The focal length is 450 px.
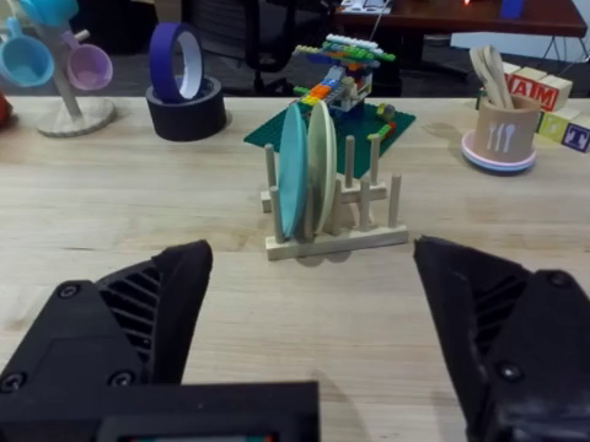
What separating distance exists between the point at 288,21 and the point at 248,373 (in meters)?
1.79

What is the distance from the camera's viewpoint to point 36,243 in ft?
1.41

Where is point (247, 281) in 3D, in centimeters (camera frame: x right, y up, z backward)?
(-3.9, -5.1, -37.9)

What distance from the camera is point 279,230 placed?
384mm

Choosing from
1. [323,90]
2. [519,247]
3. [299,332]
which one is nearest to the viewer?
[299,332]

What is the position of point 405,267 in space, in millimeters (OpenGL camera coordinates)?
(94, -40, -383)

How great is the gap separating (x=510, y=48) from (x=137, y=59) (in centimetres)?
241.9

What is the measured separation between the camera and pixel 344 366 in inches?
12.41

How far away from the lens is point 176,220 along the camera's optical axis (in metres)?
0.44

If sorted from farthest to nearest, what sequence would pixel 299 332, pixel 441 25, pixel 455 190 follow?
pixel 441 25 → pixel 455 190 → pixel 299 332

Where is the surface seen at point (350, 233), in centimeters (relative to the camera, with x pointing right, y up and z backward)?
(5.0, -1.1, -39.6)

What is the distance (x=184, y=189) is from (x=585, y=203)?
40.9cm

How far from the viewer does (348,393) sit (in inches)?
11.81

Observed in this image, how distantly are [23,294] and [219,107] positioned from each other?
304mm

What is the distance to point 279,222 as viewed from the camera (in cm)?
37.9

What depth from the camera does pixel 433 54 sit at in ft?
9.05

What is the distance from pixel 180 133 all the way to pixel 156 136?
0.04 m

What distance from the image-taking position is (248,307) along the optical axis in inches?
14.11

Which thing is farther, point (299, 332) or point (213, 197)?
point (213, 197)

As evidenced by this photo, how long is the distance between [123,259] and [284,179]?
0.16m

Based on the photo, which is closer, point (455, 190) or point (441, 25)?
point (455, 190)

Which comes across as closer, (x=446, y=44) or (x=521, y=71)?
(x=521, y=71)

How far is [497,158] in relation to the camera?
0.47 m
